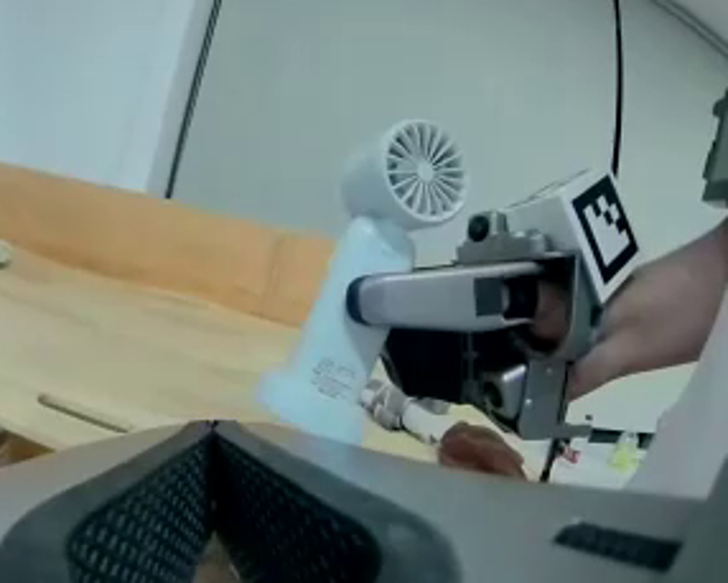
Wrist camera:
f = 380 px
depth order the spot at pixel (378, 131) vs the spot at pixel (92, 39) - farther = The spot at pixel (378, 131)
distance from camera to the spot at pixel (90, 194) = 90 cm
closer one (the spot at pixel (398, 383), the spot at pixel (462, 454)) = The spot at pixel (398, 383)
